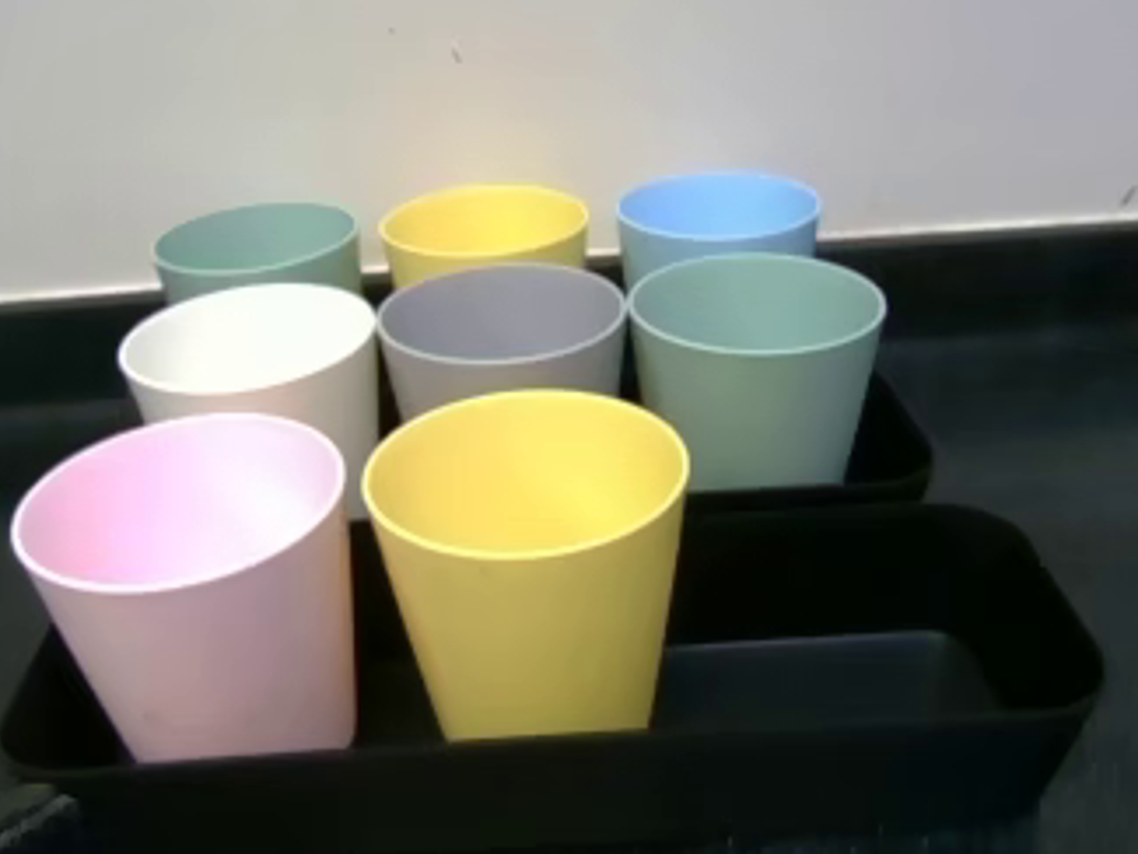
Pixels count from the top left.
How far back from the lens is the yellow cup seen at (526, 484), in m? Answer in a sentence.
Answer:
The camera sees the yellow cup seen at (526, 484) at a depth of 0.294 m.
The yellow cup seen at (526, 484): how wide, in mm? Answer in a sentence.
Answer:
The span of the yellow cup seen at (526, 484) from edge to edge is 63 mm.
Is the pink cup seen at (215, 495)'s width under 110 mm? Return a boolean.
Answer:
true
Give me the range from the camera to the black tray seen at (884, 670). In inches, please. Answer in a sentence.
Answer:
The distance from the camera to the black tray seen at (884, 670) is 12.7 in.
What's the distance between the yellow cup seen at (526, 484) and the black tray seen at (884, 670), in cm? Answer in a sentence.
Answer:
distance from the yellow cup seen at (526, 484) to the black tray seen at (884, 670) is roughly 11.6 cm
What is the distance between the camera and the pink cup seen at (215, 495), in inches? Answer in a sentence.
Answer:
The pink cup seen at (215, 495) is at a depth of 11.4 in.
